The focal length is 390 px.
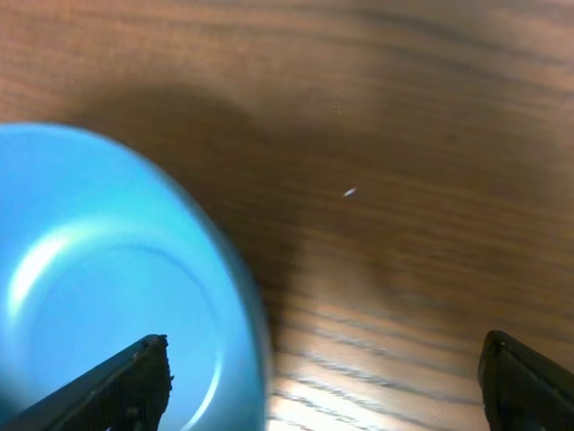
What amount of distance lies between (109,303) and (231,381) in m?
0.069

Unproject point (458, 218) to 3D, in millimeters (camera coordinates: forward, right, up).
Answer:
(167, 76, -1)

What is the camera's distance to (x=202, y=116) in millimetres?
195

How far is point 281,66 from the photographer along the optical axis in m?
0.189

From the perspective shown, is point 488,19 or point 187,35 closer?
point 488,19

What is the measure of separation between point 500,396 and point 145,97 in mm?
196

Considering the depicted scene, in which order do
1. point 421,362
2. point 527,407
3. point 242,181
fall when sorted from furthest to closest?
1. point 242,181
2. point 421,362
3. point 527,407

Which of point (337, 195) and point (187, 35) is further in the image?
point (187, 35)

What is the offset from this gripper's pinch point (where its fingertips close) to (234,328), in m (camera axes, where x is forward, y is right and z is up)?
(0.080, -0.029, -0.016)

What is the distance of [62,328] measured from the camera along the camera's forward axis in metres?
0.192

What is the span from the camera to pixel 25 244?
187 mm

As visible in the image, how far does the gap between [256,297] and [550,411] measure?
12.2 centimetres

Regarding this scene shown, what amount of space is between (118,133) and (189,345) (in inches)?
4.37

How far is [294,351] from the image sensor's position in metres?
0.174

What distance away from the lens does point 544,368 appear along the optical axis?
0.067 metres

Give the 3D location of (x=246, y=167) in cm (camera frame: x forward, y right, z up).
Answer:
(18.7, -1.9, 2.3)

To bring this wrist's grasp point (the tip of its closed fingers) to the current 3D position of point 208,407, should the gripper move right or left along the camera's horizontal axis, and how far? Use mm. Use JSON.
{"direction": "left", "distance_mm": 41}

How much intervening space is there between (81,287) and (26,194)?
5.1 cm

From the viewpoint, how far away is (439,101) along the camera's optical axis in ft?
0.569

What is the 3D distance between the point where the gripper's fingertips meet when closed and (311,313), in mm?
80

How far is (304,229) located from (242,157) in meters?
0.046

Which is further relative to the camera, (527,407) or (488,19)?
(488,19)

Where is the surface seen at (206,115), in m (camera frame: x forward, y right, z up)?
(0.194, -0.039, 0.049)

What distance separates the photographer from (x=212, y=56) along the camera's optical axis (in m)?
0.197

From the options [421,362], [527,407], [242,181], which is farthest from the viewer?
[242,181]

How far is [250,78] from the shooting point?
192 millimetres

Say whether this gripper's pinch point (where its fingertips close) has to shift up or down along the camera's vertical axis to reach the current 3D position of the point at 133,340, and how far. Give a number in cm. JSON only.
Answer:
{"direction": "down", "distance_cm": 2.5}
